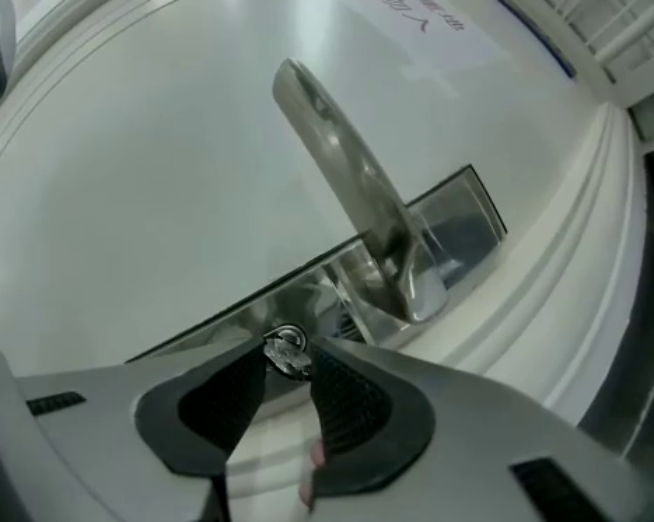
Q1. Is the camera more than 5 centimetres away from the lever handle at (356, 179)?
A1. Yes

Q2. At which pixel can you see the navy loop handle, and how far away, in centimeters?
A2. No navy loop handle in view

